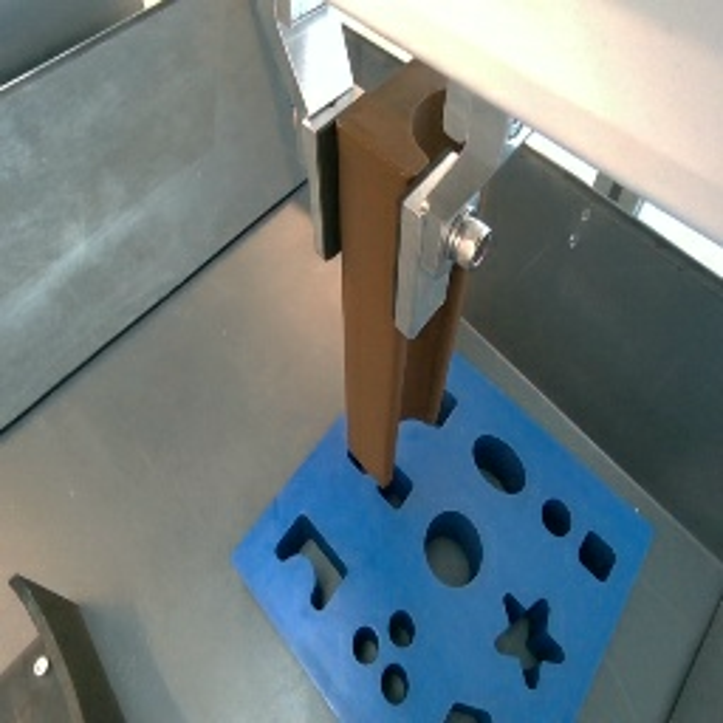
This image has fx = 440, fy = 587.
Estimate the true distance between the surface at (495,665) and the surface at (83,86). In centimetres, please.
=> Between the surface at (495,665) and the surface at (83,86), the distance is 56.7 cm.
Estimate the true distance between the surface at (673,396) and the surface at (410,314). In centimetres, please.
=> Between the surface at (673,396) and the surface at (410,314), the distance is 32.0 cm.
Estimate the true distance between the surface at (136,221) and the surface at (159,427). In centimetres, please.
=> Between the surface at (136,221) and the surface at (159,427), the distance is 18.0 cm.
camera to the surface at (495,665) distance pls
In centimetres, please.
=> The image puts the surface at (495,665) at a depth of 29.5 cm.
Along the viewing direction, how far away is the surface at (136,221) in centimetres?
=> From where the picture was taken, the surface at (136,221) is about 48.7 cm away.
What distance is the surface at (159,427) from the camera at in centimetres?
=> As far as I can tell, the surface at (159,427) is 43.6 cm from the camera.
